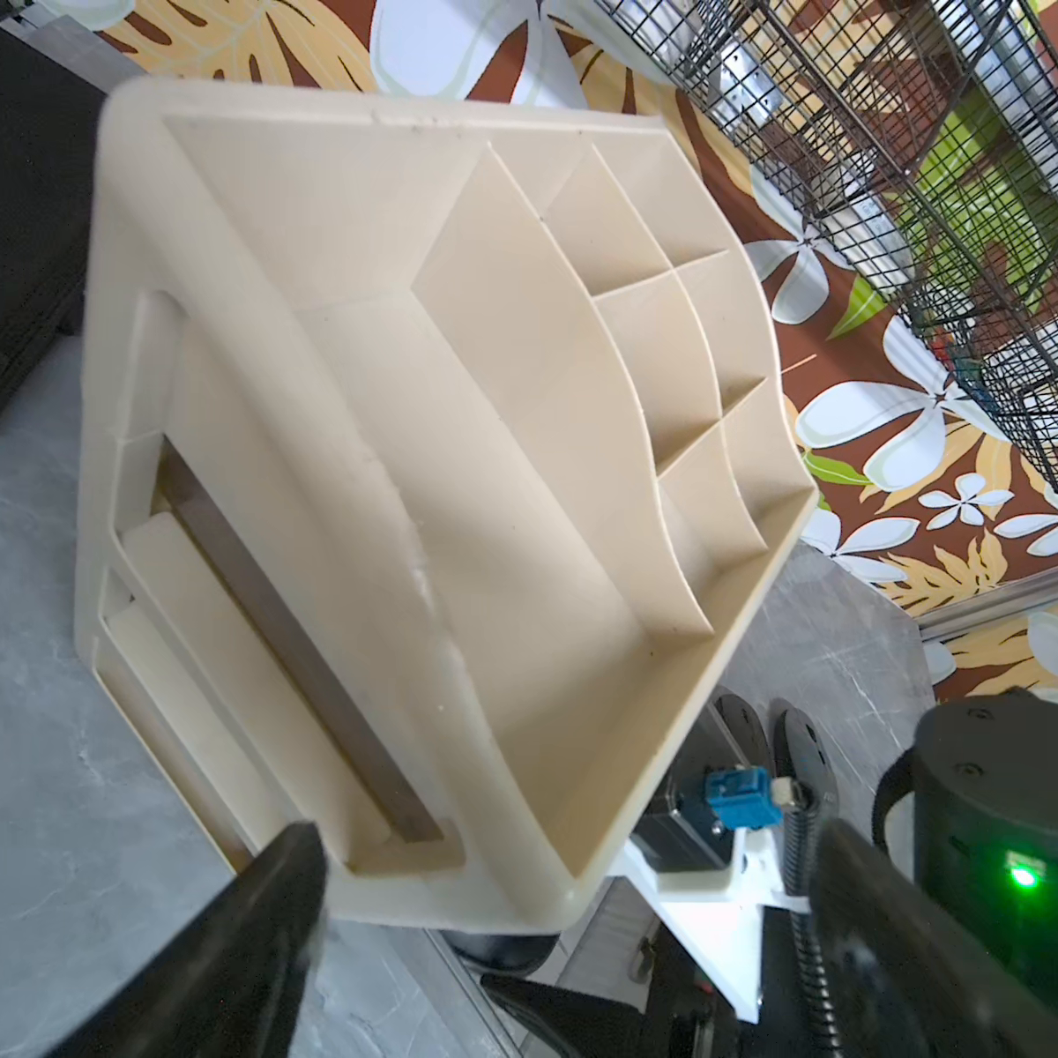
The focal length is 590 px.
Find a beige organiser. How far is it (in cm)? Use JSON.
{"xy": [482, 487], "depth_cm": 20.3}
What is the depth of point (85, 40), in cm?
43.2
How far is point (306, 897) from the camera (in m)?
0.090
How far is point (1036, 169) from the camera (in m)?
0.417
